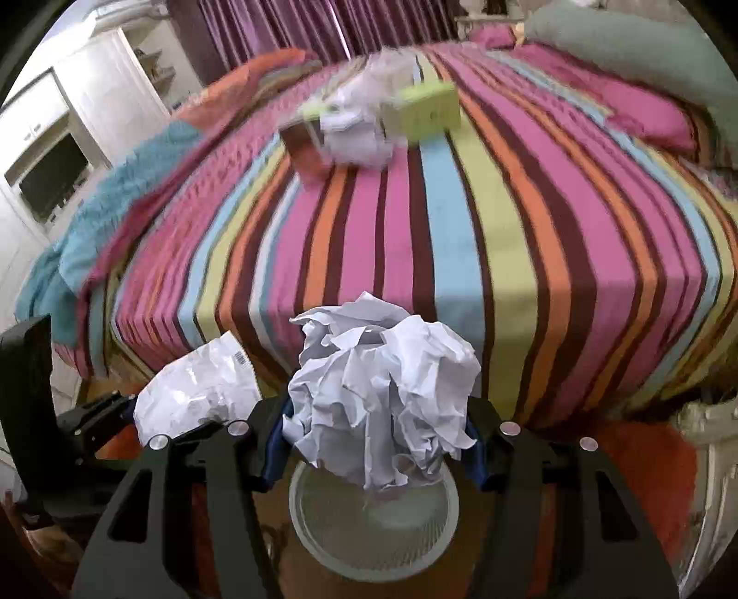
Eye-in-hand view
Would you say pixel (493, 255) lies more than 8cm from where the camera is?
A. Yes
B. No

A

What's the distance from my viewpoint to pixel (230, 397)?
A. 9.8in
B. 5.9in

B

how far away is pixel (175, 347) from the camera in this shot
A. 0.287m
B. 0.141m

A

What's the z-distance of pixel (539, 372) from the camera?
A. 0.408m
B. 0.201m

B

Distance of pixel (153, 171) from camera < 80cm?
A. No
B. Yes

B

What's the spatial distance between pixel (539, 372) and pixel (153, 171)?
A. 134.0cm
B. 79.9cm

B

